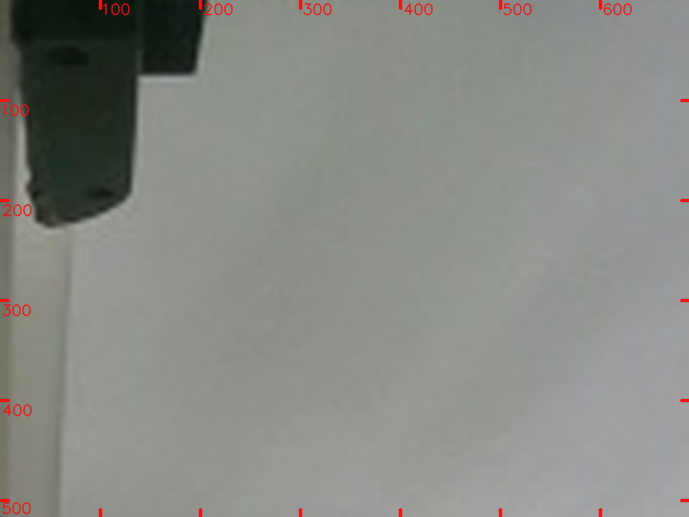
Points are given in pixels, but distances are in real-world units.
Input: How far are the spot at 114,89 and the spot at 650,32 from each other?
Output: 15.1 centimetres
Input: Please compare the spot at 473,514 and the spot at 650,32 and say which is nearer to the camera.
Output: the spot at 650,32
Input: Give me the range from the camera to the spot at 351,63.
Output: 20.3 centimetres
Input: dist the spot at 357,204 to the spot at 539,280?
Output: 4.9 centimetres
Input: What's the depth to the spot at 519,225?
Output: 24.0 centimetres
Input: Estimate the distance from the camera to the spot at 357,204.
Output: 22.6 centimetres
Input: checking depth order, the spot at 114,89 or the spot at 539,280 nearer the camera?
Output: the spot at 114,89
